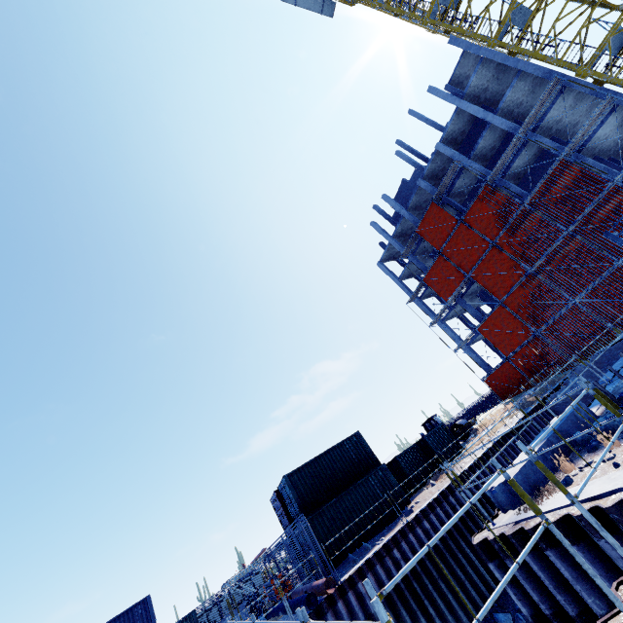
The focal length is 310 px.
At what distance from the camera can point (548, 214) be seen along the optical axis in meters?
26.8

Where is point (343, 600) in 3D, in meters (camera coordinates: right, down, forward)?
(1.18, 10.74, 11.59)

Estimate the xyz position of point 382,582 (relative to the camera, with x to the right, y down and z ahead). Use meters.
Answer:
(2.76, 10.61, 12.20)

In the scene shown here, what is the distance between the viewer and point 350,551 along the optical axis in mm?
15805

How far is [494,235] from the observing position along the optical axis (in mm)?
28875

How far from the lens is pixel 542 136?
26234mm

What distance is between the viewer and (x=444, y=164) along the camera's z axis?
3609cm

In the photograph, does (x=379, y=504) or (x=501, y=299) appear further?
(x=501, y=299)

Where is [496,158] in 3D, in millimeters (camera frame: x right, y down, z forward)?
(19422, -16058, 32625)

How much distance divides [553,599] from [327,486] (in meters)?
15.0

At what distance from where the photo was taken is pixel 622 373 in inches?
442

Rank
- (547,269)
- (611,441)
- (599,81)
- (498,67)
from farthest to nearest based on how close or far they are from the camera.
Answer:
(498,67) → (547,269) → (599,81) → (611,441)

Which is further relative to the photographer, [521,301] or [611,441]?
[521,301]

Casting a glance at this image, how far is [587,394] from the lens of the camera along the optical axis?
20.1 metres

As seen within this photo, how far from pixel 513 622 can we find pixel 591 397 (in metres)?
14.3

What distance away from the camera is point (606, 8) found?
14445mm

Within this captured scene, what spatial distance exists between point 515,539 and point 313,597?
931 cm

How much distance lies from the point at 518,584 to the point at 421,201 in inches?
1547

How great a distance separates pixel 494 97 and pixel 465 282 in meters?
19.5

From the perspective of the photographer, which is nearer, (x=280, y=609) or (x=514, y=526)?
(x=514, y=526)

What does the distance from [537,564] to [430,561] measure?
1007 cm

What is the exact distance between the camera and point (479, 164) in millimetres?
32625

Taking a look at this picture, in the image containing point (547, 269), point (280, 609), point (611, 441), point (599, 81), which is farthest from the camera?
point (547, 269)
